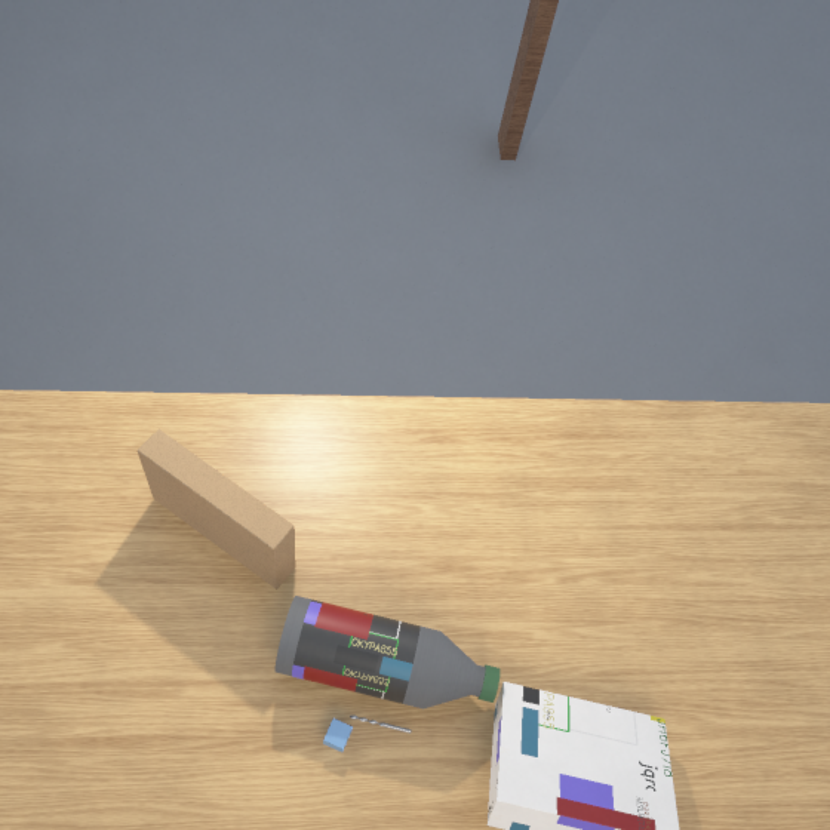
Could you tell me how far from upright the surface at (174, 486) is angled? 1 degree
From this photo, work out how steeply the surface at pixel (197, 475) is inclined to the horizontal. 0 degrees
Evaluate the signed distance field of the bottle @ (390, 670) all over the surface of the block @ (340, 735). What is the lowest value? 25 millimetres
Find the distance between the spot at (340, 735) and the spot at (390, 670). 75 millimetres
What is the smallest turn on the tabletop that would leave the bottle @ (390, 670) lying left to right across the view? 12 degrees
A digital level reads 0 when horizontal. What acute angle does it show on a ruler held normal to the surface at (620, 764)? 63 degrees
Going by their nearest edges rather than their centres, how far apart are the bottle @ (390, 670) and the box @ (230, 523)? 27 millimetres
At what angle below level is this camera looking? 59 degrees
